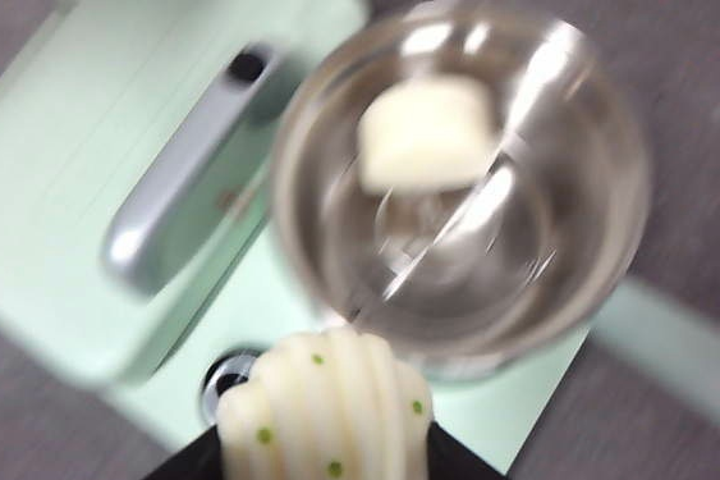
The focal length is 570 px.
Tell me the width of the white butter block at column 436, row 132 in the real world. 6.3 cm
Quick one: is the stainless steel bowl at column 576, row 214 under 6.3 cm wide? no
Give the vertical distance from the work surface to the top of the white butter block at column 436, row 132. 13.0 cm
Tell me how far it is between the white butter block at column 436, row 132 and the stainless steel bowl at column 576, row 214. 7.3 cm
